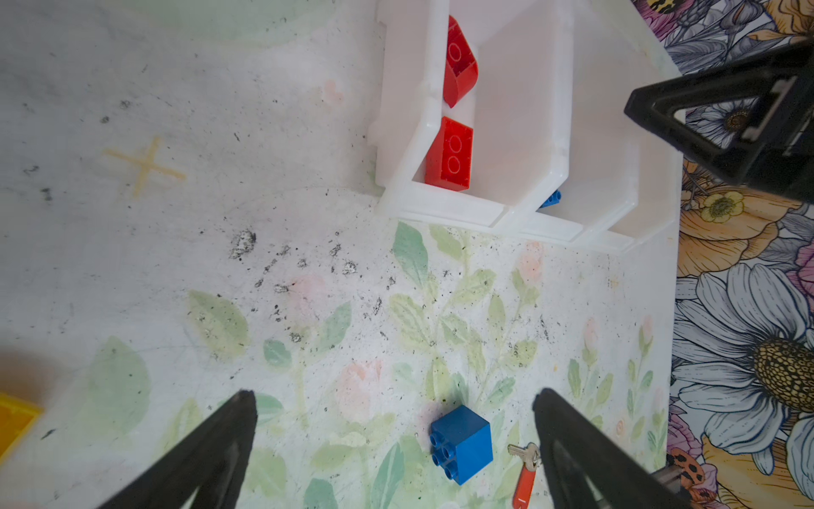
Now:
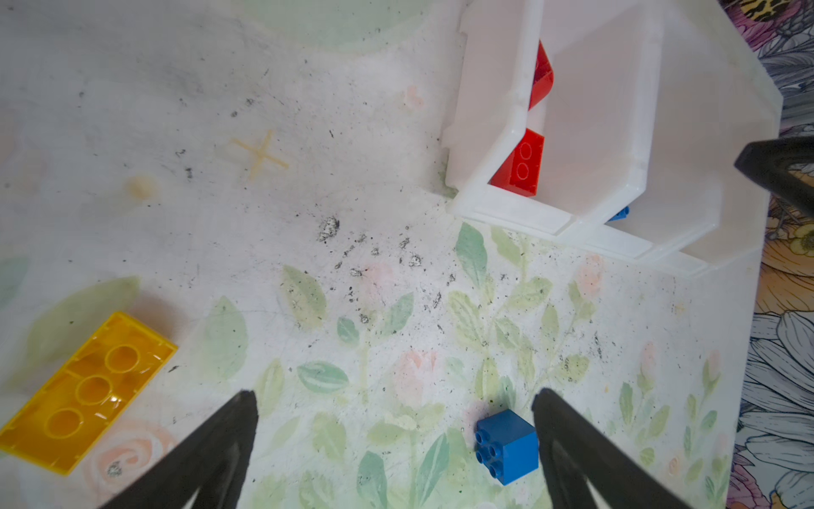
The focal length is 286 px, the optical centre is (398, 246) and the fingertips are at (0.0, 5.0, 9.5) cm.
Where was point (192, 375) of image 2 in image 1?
[77, 436]
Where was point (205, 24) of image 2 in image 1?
[53, 12]
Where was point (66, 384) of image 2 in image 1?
out of view
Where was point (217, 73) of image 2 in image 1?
[76, 71]
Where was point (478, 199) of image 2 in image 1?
[407, 197]
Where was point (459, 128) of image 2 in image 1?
[383, 124]
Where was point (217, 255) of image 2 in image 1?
[98, 290]
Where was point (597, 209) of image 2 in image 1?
[526, 198]
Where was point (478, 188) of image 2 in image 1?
[403, 187]
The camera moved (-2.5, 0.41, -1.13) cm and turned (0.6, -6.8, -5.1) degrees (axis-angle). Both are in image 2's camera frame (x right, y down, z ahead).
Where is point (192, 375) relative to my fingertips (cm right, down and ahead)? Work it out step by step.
Match in image 1: (77, 436)
Lens distortion: small
Corrected for the turn = (77, 436) rotated by (-0.6, 6.8, 5.1) degrees = (130, 393)
Disparity in x = 130 - 192 = -62 px
Pixels from centre = 130 - 398 = -268 px
Depth = (focal length × move right - pixels from centre × move ahead) / disparity = (286 × (-2.5) - (-268) × (-1.13)) / (-62) = (-715 - 302.84) / (-62) = -1017.84 / (-62) = 16.4 cm
Right of the camera ≈ -11.8 cm
Down from the camera ≈ 7.0 cm
From the fingertips = (right, down, depth) - fingertips = (-11.8, 7.0, 16.4) - (0.0, 5.0, 9.5) = (-11.8, 2.0, 6.9) cm
If I closed now, would that point be between the fingertips? no
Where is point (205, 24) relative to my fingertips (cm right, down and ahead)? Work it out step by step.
Match in image 1: (53, 12)
Lens distortion: small
Corrected for the turn = (53, 12) rotated by (-0.6, 6.8, 5.1) degrees = (147, 19)
Disparity in x = 147 - 205 = -58 px
Pixels from centre = 147 - 398 = -251 px
Depth = (focal length × move right - pixels from centre × move ahead) / disparity = (286 × (-2.5) - (-251) × (-1.13)) / (-58) = (-715 - 283.63) / (-58) = -998.63 / (-58) = 17.2 cm
Right of the camera ≈ -11.6 cm
Down from the camera ≈ -12.5 cm
From the fingertips = (right, down, depth) - fingertips = (-11.6, -12.5, 17.2) - (0.0, 5.0, 9.5) = (-11.6, -17.5, 7.7) cm
If I closed now, would that point be between the fingertips? no
